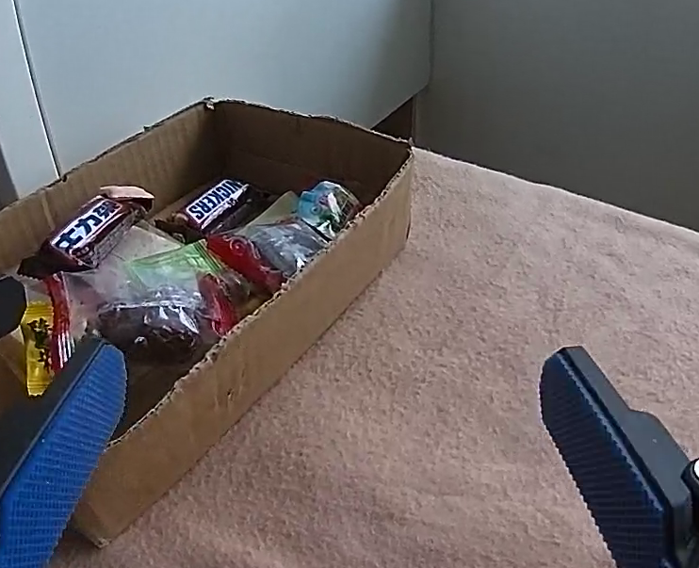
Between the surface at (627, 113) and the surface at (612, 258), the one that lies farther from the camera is the surface at (627, 113).
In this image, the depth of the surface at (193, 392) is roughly 20 centimetres.
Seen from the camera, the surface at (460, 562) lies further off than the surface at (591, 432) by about 11 centimetres.
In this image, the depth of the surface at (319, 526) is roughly 22 centimetres.
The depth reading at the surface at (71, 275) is 23 centimetres.
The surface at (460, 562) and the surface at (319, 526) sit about 6 centimetres from each other.
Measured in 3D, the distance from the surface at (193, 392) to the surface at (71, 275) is 8 centimetres.
